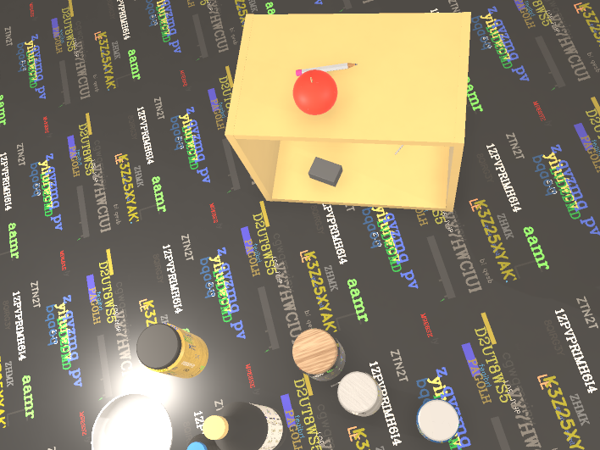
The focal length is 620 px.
Between the spot at 404,336 and the jar at 437,420, the one closer to the camera is the jar at 437,420.
From the camera's viewpoint, the closer of the bowl at 131,436 and the spot at 297,91 is the spot at 297,91.
In this image, the depth of the spot at 412,169 is roughly 117 centimeters.
The camera is separated from the spot at 557,327 by 105 centimeters.
The spot at 441,352 has a depth from the camera of 107 centimeters.
